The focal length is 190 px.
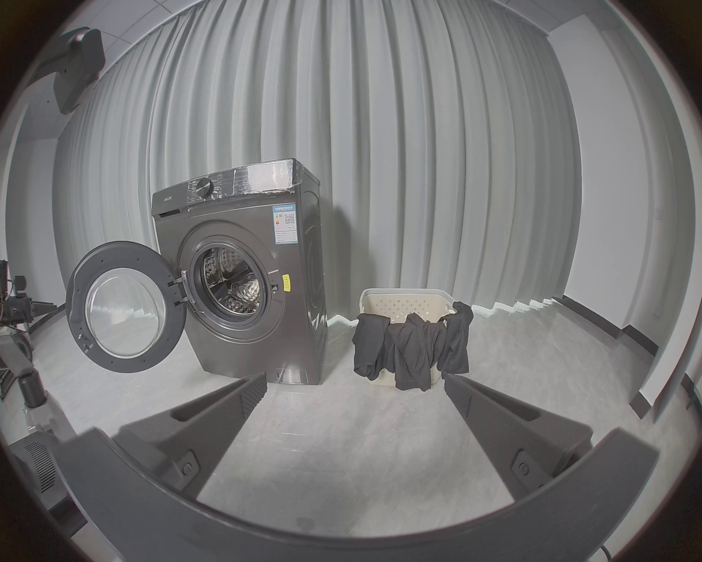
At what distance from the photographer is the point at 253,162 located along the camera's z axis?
904 millimetres

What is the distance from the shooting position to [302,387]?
0.75 metres

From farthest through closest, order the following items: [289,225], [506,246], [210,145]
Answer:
[506,246] > [210,145] > [289,225]

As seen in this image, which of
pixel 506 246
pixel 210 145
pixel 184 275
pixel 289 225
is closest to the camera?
pixel 289 225

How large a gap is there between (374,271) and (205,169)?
127.7cm

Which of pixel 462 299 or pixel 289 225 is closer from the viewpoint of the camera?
pixel 289 225

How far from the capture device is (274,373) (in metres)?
0.72

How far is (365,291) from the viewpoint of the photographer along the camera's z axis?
83.3cm

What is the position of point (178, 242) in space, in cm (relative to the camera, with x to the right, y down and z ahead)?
(-62.1, -13.9, 52.8)

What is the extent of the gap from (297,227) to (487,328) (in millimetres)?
1299

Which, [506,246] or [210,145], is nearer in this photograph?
[210,145]

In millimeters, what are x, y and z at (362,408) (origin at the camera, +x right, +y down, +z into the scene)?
(44, 493, 651)

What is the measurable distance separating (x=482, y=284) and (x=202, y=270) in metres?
1.67

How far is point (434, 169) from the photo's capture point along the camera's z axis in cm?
97.4

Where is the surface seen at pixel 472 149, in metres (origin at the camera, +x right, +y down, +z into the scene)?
(0.752, -0.819, 0.915)

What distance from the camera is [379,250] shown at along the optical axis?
113.4 centimetres

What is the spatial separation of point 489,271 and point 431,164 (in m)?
0.85

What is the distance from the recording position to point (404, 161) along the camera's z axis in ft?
3.13

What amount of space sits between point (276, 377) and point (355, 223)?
0.85 meters

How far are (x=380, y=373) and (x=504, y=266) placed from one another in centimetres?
120.3

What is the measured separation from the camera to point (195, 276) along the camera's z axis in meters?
0.59

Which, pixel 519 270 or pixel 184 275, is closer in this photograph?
pixel 184 275

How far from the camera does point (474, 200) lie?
101.5cm
